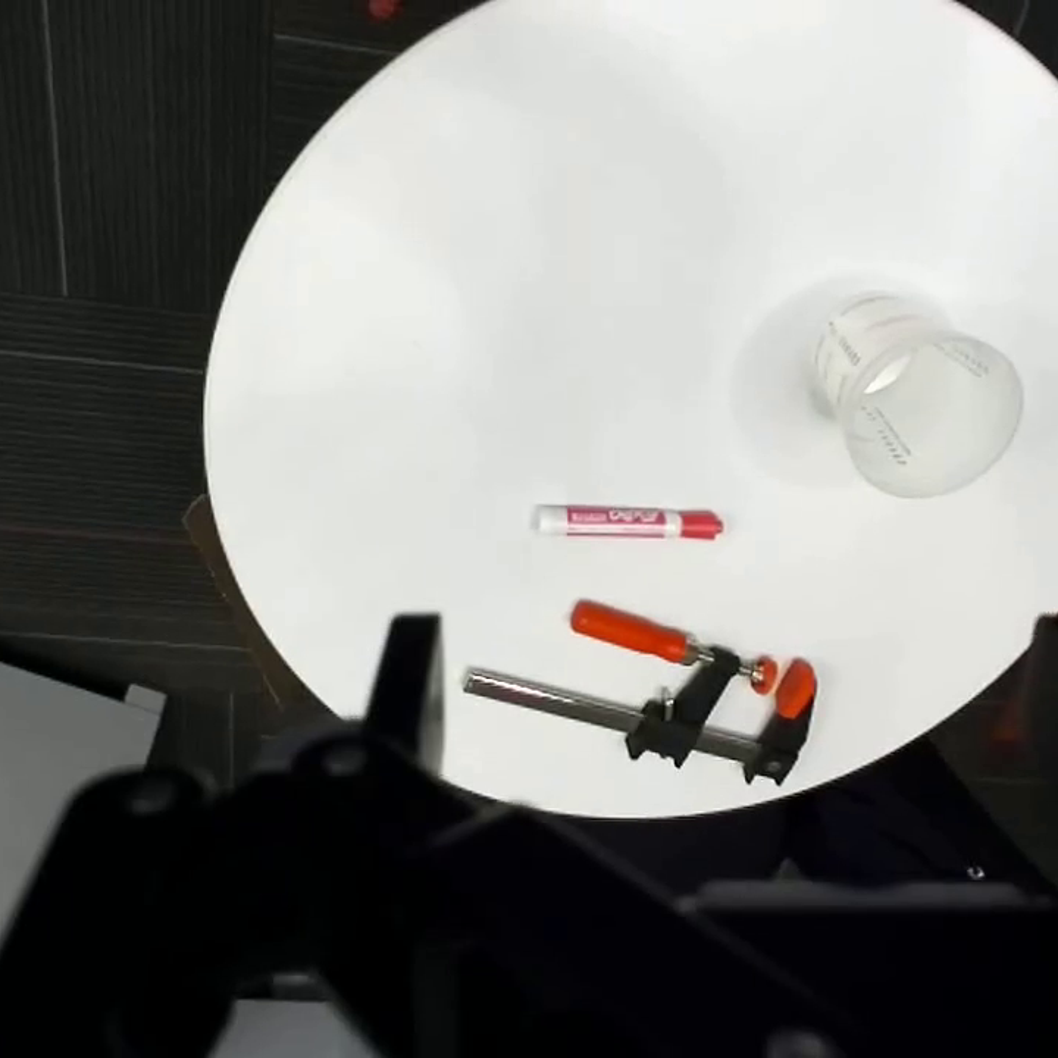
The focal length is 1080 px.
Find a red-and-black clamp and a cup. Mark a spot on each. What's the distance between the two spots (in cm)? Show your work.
Red-and-black clamp: pixel (667, 729), depth ≈ 78.3 cm
Cup: pixel (910, 397), depth ≈ 60.2 cm
Difference in the image plane ≈ 24.6 cm
Depth difference = 78.3 - 60.2 = 18.1 cm
Total distance = √(difference in the image plane² + depth difference²) = √(24.6² + 18.1²) = 30.5 cm
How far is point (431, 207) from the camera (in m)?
0.599
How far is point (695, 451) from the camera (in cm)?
68.9
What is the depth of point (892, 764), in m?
0.969
